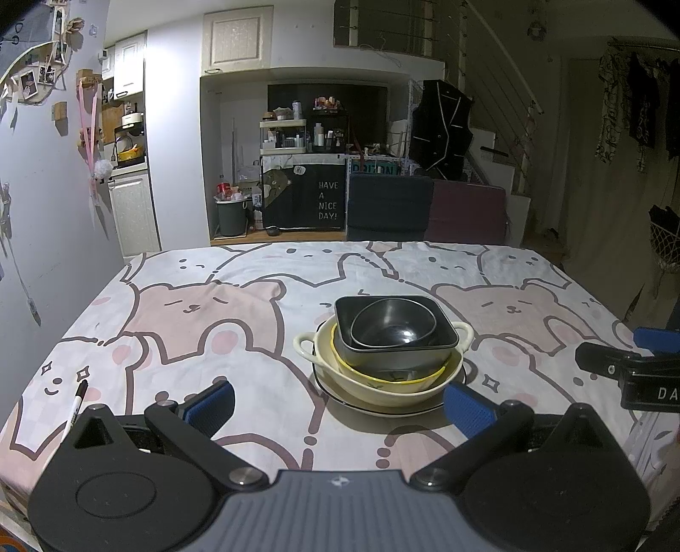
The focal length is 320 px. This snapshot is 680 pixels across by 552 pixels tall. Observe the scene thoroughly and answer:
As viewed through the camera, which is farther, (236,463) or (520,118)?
(520,118)

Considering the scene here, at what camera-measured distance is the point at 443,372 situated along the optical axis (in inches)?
13.90

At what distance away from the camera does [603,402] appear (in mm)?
354

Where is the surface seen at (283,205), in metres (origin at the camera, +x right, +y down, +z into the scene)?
(-0.417, -0.786, 2.274)

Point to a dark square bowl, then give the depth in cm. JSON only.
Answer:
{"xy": [395, 355], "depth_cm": 33.2}

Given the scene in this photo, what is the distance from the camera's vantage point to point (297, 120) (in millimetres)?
1953

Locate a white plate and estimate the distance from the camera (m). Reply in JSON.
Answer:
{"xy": [361, 406], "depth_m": 0.354}

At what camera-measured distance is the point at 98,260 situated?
0.939 meters

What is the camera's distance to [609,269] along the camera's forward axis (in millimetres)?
2072

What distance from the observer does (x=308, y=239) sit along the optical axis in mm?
2335

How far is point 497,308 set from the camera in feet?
1.904

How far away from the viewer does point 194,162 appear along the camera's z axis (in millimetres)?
1910

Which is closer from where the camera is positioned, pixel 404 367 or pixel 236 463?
pixel 236 463

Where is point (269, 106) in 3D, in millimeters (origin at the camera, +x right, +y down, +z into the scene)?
(-554, -1627, 2112)

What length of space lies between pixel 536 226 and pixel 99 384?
3684 millimetres

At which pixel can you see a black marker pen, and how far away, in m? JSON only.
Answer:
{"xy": [77, 404], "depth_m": 0.322}

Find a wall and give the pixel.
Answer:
(43, 212)

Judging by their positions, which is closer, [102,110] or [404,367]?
[404,367]

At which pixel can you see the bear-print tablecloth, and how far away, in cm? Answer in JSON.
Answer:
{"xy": [204, 314], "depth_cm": 53.3}

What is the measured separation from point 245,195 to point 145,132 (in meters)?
0.966

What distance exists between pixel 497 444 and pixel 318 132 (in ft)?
7.768

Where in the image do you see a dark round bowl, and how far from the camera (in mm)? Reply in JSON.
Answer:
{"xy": [393, 325], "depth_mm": 409}

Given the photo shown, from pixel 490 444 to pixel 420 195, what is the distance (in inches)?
56.54
